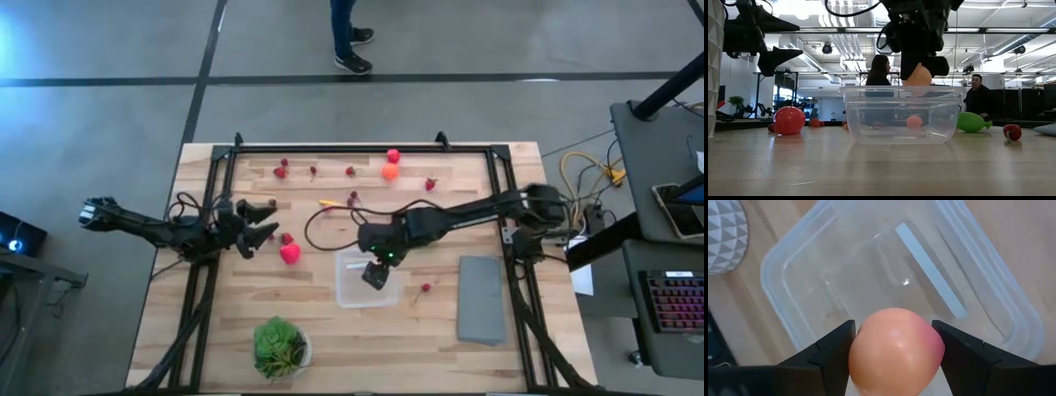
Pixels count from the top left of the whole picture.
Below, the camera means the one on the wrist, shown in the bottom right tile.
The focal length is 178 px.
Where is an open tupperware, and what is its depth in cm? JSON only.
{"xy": [887, 276], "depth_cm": 19.5}
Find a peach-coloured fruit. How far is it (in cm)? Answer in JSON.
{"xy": [895, 349], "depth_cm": 8.0}
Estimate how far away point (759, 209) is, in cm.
23.8
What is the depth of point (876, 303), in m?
0.202
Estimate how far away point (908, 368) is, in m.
0.079
